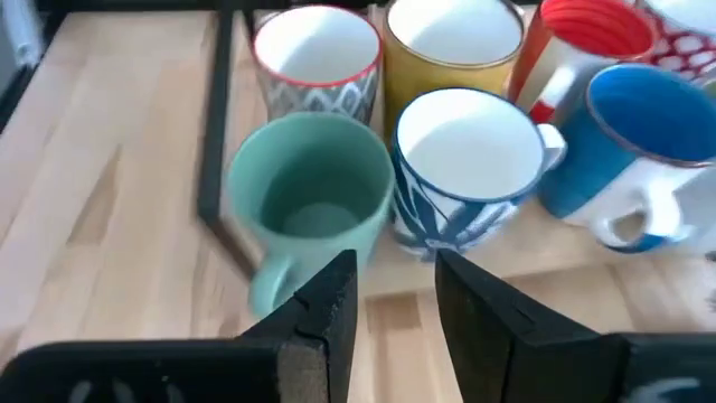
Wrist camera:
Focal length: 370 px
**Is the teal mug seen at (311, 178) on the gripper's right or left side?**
Left.

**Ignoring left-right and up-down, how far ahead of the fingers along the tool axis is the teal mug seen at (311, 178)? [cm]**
14.6 cm.

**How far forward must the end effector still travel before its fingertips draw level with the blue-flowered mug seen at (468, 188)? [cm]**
8.4 cm.

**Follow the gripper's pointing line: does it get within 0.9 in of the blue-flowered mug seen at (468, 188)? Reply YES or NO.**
NO.

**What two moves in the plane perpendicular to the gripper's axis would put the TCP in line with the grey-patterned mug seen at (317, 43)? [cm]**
4.5 cm to the left, 7.2 cm up.

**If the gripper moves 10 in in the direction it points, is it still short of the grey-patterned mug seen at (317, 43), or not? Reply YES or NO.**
NO.

